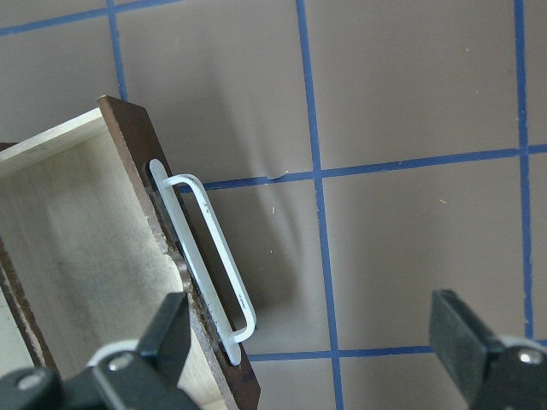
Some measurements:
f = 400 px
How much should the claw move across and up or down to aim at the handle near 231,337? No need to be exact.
left by 6 cm / down by 12 cm
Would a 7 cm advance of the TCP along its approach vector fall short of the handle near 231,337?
yes
